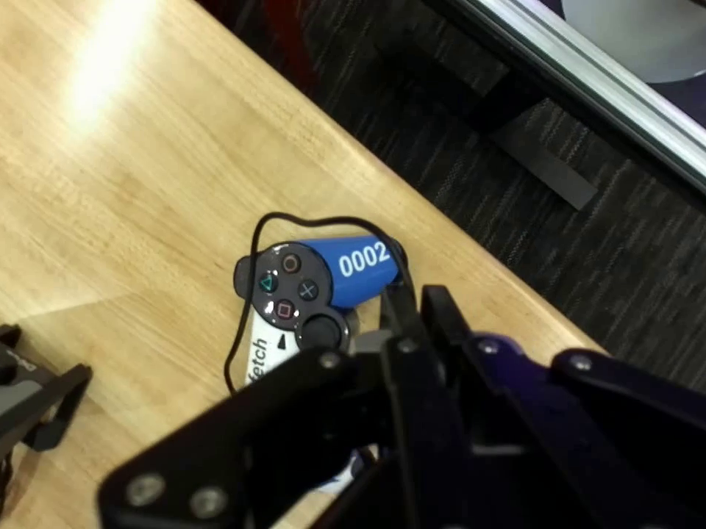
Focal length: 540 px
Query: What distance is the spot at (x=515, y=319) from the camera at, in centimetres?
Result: roughly 32.8 centimetres
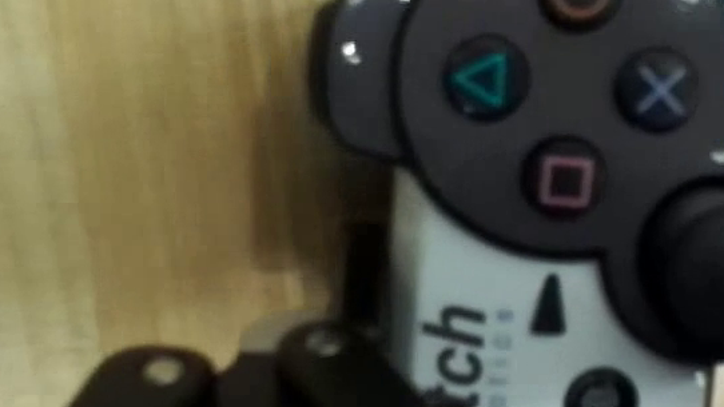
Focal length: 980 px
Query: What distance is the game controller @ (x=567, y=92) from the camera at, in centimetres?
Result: roughly 12.8 centimetres
